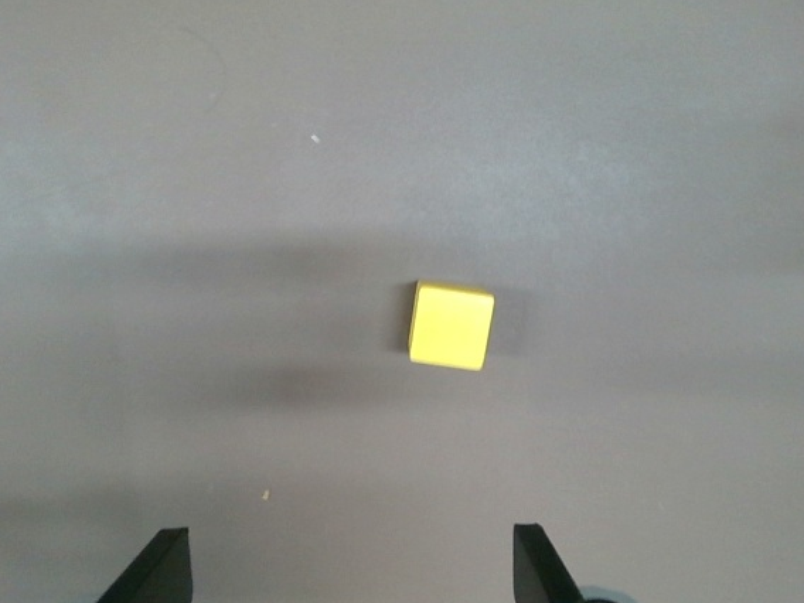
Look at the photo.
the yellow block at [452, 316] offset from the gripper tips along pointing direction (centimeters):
20
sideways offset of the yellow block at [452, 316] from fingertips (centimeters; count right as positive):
5
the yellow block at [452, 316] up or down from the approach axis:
up
